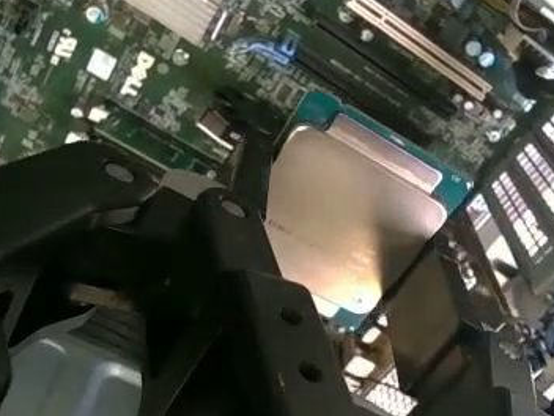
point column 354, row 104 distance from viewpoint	13.4in
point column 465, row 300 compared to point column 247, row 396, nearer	Point column 247, row 396
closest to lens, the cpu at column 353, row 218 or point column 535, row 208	The cpu at column 353, row 218
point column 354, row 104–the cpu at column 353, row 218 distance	8.0in
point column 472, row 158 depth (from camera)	13.9in
